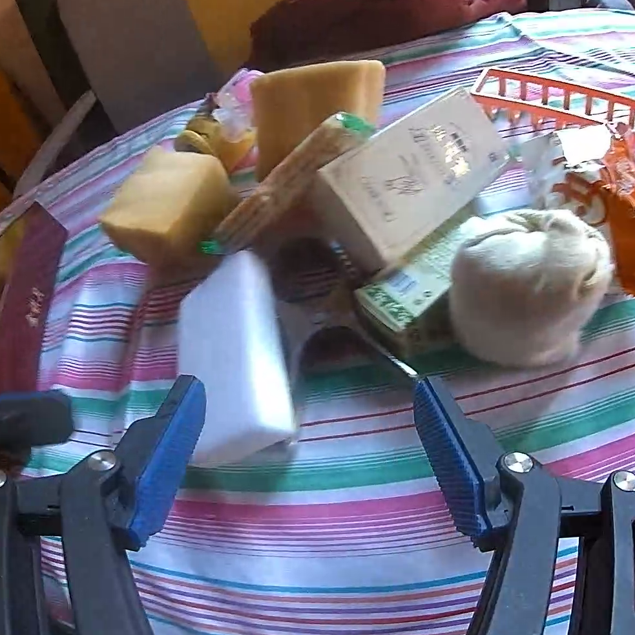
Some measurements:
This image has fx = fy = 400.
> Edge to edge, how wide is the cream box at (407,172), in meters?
0.055 meters.
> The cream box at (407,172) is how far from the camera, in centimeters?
18.8 centimeters.
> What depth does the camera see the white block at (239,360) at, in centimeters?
17.5 centimeters.
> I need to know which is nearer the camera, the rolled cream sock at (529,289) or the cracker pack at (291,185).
The rolled cream sock.
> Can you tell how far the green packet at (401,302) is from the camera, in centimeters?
17.4 centimeters.
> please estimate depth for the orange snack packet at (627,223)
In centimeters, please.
13.8 centimeters.
